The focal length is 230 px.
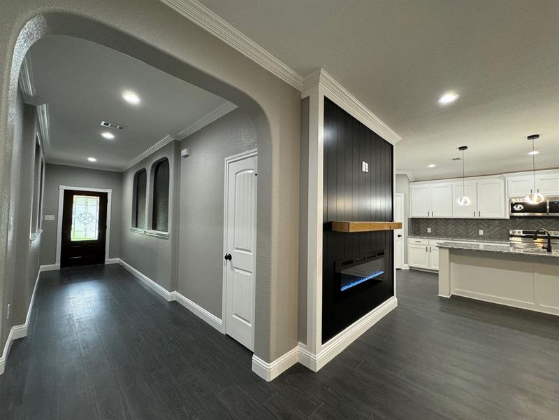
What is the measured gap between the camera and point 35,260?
416 centimetres

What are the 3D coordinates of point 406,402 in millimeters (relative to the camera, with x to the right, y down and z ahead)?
(985, 1490, 1801)

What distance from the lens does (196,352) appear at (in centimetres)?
243

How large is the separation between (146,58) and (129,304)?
3.65m

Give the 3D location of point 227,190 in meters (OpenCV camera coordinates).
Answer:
(-0.64, -0.25, 2.86)

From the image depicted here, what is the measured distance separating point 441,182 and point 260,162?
6461 mm

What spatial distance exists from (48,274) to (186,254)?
4.50 meters

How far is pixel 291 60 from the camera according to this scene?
204 centimetres

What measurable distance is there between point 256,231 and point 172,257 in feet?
7.88

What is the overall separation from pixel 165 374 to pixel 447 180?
7.54 m

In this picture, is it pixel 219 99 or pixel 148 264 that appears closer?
pixel 219 99

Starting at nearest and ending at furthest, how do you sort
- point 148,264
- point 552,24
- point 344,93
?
point 552,24, point 344,93, point 148,264

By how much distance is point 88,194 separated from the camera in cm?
655

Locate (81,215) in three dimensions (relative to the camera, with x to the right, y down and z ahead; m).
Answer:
(-5.55, 0.17, 6.50)

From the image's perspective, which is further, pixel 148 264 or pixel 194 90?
pixel 148 264

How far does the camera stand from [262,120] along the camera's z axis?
2.09 m

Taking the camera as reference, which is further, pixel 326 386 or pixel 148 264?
pixel 148 264

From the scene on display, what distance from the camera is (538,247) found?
13.8 feet

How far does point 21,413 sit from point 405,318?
4.03 meters

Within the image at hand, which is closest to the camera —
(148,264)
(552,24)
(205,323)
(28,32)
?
(28,32)

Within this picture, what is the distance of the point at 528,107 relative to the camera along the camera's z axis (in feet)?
8.86

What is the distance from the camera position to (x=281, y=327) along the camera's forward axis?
7.06 feet

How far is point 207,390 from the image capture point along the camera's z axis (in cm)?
190
